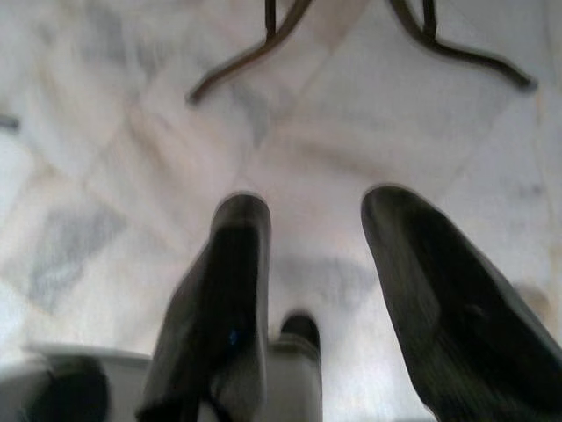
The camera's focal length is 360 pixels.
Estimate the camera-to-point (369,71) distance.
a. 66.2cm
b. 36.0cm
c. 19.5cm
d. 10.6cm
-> a. 66.2cm
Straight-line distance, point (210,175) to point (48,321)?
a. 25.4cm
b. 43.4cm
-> b. 43.4cm
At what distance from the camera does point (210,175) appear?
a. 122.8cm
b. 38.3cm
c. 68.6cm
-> c. 68.6cm
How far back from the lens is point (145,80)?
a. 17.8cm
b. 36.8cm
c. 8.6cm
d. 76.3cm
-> d. 76.3cm
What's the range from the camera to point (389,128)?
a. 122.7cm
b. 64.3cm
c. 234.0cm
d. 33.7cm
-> b. 64.3cm
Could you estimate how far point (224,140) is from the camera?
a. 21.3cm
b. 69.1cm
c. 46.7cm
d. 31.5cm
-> b. 69.1cm
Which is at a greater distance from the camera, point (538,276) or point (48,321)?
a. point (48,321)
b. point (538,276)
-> a. point (48,321)
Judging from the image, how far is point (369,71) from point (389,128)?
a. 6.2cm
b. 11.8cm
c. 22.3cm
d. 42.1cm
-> b. 11.8cm
